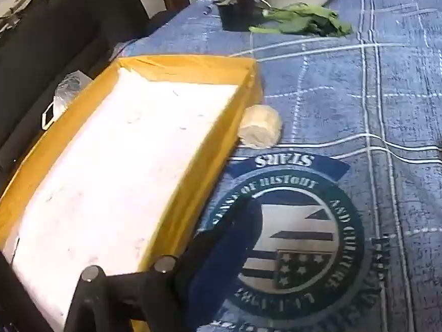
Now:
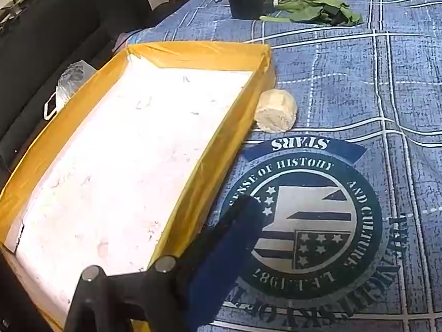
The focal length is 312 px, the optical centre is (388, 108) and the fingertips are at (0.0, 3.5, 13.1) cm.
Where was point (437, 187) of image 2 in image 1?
[421, 207]
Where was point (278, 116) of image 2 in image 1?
[262, 133]
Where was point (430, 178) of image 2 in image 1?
[414, 197]
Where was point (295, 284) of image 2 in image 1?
[275, 304]
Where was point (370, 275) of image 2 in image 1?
[351, 297]
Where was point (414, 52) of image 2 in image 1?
[403, 63]
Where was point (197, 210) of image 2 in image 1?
[181, 229]
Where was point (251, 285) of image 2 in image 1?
[233, 303]
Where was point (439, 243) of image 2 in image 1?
[422, 265]
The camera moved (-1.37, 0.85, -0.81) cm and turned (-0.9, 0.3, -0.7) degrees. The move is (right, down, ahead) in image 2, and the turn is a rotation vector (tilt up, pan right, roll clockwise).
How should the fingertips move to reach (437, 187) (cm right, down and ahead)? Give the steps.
Match in image 1: (421, 207)
Lens distortion: small
Without the rotation = (421, 207) rotated by (0.9, -0.3, 0.7) degrees = (418, 202)
Disparity in x = 418 − 437 = -19 px
Pixels from centre = 418 − 388 = 30 px
Depth = (focal length × move right − pixels from centre × move ahead) ÷ disparity = (312 × (-1.37) − 30 × (-0.81)) ÷ (-19) = (-427.44 − (-24.3)) ÷ (-19) = -403.14 ÷ (-19) = 21.2 cm
Right of the camera = (x − centre x) × depth ÷ focal length = (437 − 388) × 21.2 ÷ 312 = 3.3 cm
Down from the camera = (y − centre y) × depth ÷ focal length = (187 − 108) × 21.2 ÷ 312 = 5.4 cm
Offset = (right, down, depth) − fingertips = (3.3, 5.4, 21.2) − (0.0, 3.5, 13.1) = (3.3, 1.9, 8.1) cm
If I closed now, would that point be between the fingertips? no
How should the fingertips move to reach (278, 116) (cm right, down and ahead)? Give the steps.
Match in image 1: (262, 133)
Lens distortion: too large to triangulate
Estimated depth ≈ 24.8 cm
Right of the camera ≈ -9.2 cm
Down from the camera ≈ 0.6 cm
Offset = (right, down, depth) − fingertips = (-9.2, 0.6, 24.8) − (0.0, 3.5, 13.1) = (-9.2, -2.9, 11.7) cm
If I closed now, would that point be between the fingertips? no
